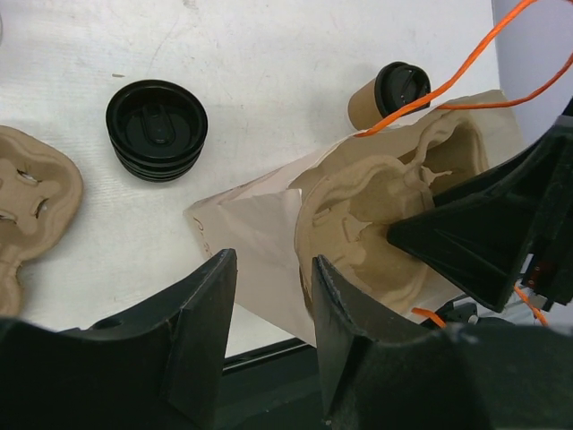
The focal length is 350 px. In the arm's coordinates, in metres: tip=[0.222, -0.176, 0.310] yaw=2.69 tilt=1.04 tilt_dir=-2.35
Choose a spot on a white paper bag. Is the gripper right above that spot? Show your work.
White paper bag: at (260, 223)
Where the gripper would land: (162, 248)
Gap right in the picture ~ 0.022 m
Gap up in the picture ~ 0.019 m
Picture right, in the arm's axes = (cos(yaw), sin(yaw)) = (cos(2.69), sin(2.69)) = (-0.900, 0.436)
Picture up, in the arm's axes = (-sin(yaw), cos(yaw)) = (-0.436, -0.900)
Move = gap right * picture right + gap up * picture up = 0.022 * (-0.900, 0.436) + 0.019 * (-0.436, -0.900) = (-0.028, -0.008) m
Goal = tip + move = (0.222, -0.176) + (-0.028, -0.008) = (0.194, -0.184) m
Distance to move = sqrt((-0.028)**2 + (-0.008)**2) = 0.029 m
Lined up (within 0.02 m)? 0.029 >= 0.02, so no
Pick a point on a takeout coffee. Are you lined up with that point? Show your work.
Takeout coffee: at (389, 92)
Where the gripper would land: (162, 248)
Gap right in the picture ~ 0.247 m
Gap up in the picture ~ 0.196 m
Picture right, in the arm's axes = (cos(yaw), sin(yaw)) = (cos(2.69), sin(2.69)) = (-0.900, 0.436)
Picture up, in the arm's axes = (-sin(yaw), cos(yaw)) = (-0.436, -0.900)
Move = gap right * picture right + gap up * picture up = 0.247 * (-0.900, 0.436) + 0.196 * (-0.436, -0.900) = (-0.308, -0.069) m
Goal = tip + move = (0.222, -0.176) + (-0.308, -0.069) = (-0.086, -0.245) m
Distance to move = sqrt((-0.308)**2 + (-0.069)**2) = 0.316 m
Lined up (within 0.02 m)? 0.316 >= 0.02, so no
